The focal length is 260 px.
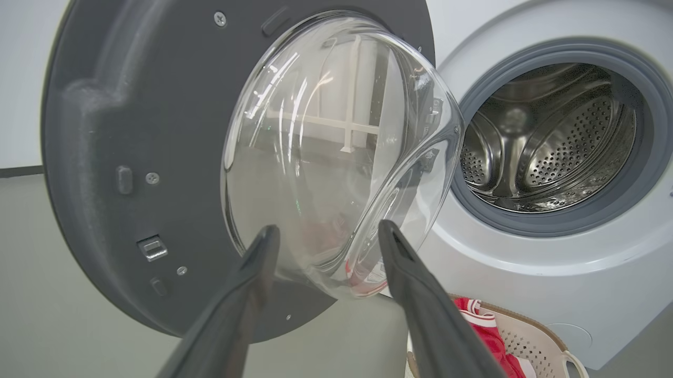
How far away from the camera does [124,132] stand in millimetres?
136

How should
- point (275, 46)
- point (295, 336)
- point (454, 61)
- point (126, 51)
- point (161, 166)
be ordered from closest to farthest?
point (126, 51), point (161, 166), point (275, 46), point (454, 61), point (295, 336)

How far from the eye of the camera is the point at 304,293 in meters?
0.31

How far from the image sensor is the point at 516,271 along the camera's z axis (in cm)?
50.4

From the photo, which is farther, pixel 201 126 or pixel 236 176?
pixel 236 176

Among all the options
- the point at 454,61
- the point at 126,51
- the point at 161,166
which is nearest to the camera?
the point at 126,51

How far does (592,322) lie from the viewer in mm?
475

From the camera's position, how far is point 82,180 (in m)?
0.13

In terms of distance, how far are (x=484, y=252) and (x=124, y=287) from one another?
59.0cm

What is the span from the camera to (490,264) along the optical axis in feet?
1.71

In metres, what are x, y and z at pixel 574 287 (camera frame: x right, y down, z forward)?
(0.454, 0.200, 0.466)

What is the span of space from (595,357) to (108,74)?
878 millimetres

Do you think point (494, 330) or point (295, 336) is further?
point (295, 336)

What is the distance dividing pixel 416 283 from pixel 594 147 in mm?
891

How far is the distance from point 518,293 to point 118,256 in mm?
656

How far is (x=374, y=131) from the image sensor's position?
0.794ft

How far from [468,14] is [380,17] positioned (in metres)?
0.22

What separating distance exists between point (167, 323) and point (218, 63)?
0.20 metres

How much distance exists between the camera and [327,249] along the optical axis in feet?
0.74

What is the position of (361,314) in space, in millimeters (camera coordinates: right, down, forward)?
(63, 326, 628)

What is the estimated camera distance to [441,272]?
57.4cm

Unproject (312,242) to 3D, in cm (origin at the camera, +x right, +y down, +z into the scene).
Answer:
(-2.0, 5.1, 21.9)

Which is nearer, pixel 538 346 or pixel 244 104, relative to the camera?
pixel 244 104
